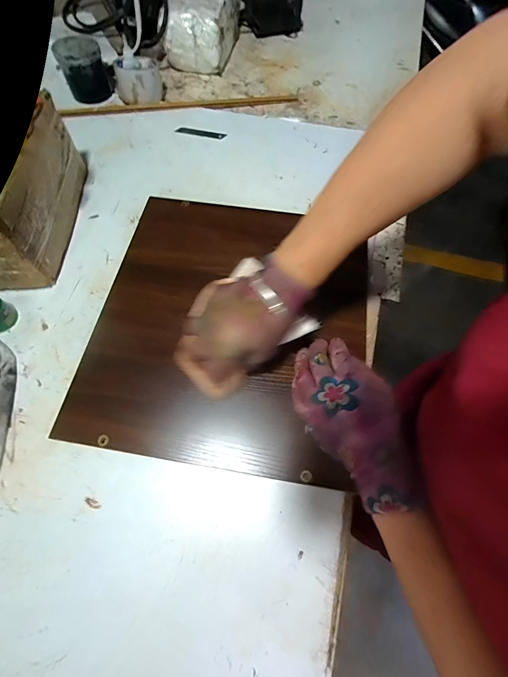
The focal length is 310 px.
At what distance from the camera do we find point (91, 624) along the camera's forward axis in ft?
0.948

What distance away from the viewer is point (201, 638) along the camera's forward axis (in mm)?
290

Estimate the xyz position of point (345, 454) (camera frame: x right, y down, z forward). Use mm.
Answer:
(91, 115, 312)

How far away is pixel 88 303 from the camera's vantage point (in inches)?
17.09

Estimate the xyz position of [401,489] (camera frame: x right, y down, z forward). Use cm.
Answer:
(12.8, 13.1, 27.2)

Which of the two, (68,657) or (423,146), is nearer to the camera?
(423,146)

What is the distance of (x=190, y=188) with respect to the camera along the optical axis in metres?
0.531

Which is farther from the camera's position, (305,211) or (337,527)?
(305,211)

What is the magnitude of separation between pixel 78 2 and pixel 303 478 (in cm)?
119.9

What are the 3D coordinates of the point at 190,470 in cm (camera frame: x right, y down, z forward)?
(-6.8, 14.0, 33.4)

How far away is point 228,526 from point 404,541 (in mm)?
166

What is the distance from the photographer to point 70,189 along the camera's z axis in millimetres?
480

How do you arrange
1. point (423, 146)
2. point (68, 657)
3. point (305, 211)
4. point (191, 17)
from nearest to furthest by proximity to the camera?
1. point (423, 146)
2. point (68, 657)
3. point (305, 211)
4. point (191, 17)

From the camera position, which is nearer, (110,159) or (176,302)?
(176,302)

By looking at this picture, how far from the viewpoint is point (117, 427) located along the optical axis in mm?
349

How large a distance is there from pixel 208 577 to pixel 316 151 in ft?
2.144

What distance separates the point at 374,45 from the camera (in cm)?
76.2

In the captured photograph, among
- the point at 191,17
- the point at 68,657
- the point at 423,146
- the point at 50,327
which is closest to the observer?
the point at 423,146

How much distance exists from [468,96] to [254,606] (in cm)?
44.6

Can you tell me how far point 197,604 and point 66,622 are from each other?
12.0cm

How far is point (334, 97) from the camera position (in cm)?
66.5

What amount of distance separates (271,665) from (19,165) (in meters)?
0.586

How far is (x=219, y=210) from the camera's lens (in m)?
0.494
